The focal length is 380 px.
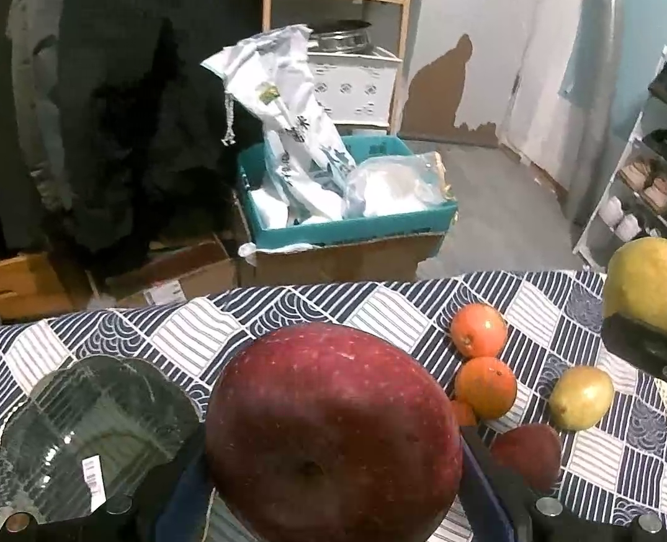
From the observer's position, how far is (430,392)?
8.7 centimetres

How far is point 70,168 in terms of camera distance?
1.531 ft

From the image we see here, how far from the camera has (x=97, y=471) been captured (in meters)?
0.27

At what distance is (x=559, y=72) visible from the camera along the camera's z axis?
139.7cm

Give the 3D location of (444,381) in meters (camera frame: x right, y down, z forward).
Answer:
(0.119, 0.116, 0.382)

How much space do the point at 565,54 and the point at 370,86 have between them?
51.90 inches

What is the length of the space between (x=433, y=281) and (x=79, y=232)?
0.55 metres

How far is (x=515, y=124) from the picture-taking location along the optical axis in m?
1.73

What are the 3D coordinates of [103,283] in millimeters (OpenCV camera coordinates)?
(-561, 13, 812)

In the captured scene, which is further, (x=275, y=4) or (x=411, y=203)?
(x=275, y=4)

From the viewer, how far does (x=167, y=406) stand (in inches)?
12.29

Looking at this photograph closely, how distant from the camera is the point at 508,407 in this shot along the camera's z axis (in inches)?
12.81

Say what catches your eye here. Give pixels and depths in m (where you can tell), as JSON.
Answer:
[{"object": "smaller pear", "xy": [581, 398], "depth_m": 0.319}, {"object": "glass plate", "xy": [87, 431]}, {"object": "big red apple", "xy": [335, 443], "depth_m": 0.074}]

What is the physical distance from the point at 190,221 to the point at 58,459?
1.951ft

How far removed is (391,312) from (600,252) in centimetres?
117.6

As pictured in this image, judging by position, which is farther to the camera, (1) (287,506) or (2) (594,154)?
(2) (594,154)

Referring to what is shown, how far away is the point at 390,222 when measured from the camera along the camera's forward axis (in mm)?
610

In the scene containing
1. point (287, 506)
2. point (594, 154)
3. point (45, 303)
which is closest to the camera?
point (287, 506)
